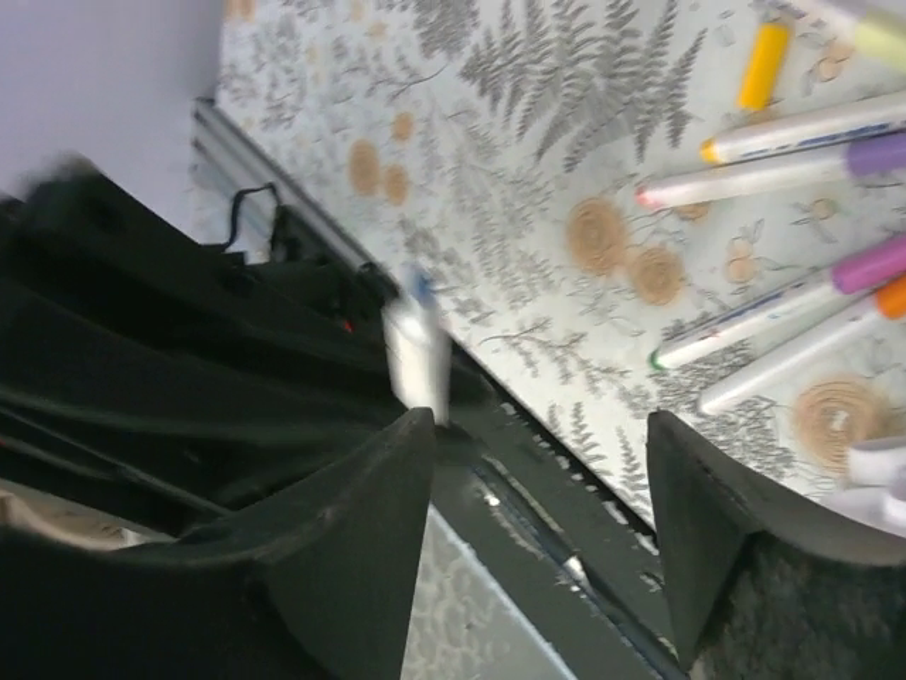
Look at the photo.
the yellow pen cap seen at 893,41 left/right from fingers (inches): 4.7 to the right
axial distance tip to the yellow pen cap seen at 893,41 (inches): 5.1
